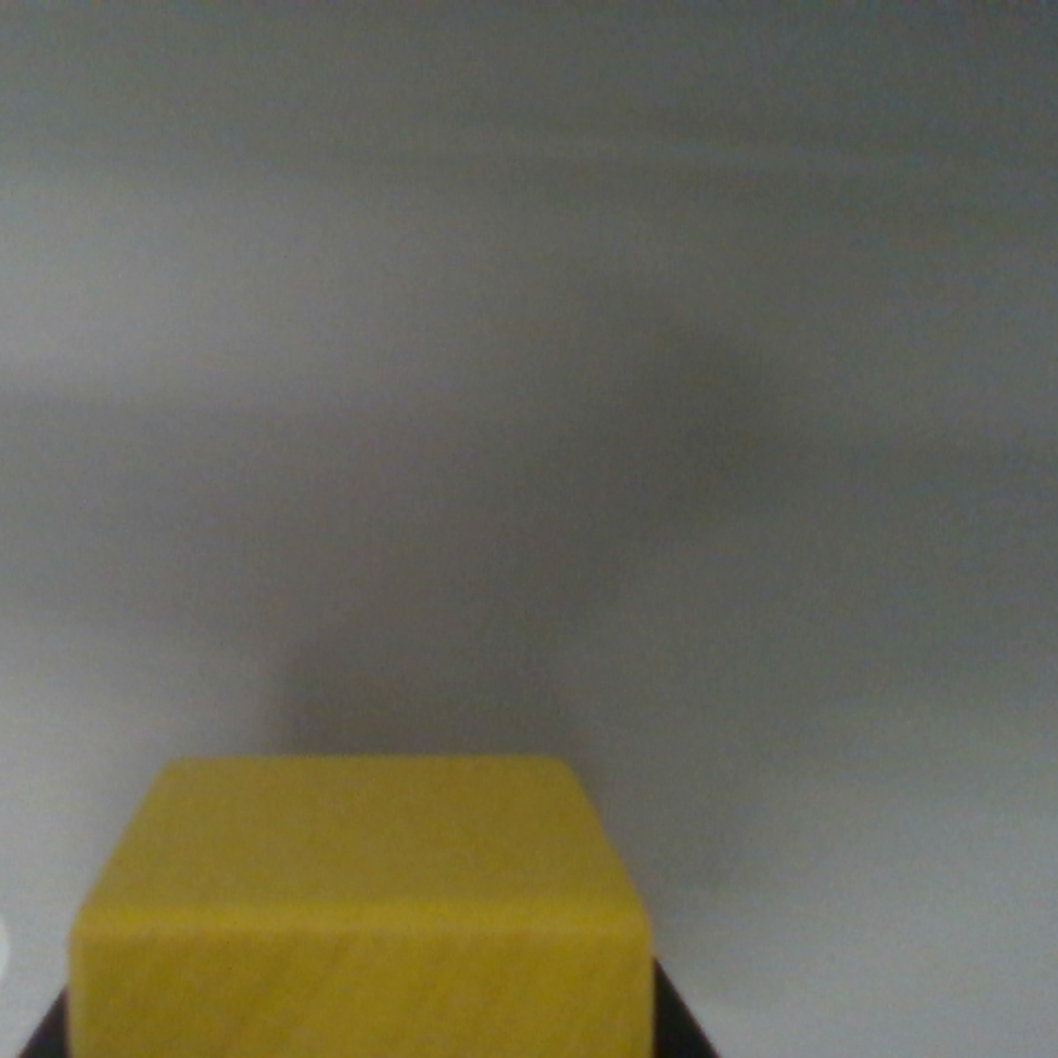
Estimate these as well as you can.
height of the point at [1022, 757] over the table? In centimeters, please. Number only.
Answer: 0.0
